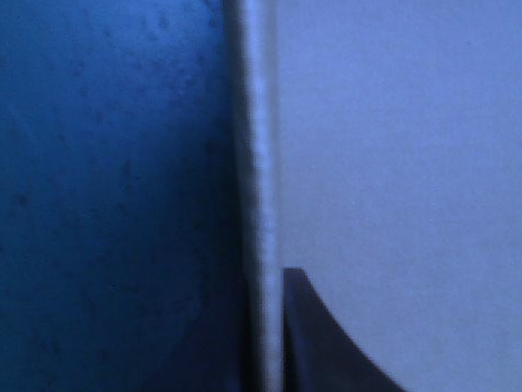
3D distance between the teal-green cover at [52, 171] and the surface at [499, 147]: 6.8in.
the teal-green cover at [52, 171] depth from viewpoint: 8.2in.
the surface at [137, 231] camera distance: 8.5in.
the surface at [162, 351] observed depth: 8.8in.
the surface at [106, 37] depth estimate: 8.0in.
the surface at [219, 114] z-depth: 8.4in.
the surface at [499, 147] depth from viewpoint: 8.6in.
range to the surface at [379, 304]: 9.0in.
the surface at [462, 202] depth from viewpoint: 8.8in.
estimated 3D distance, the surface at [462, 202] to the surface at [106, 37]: 6.0in.
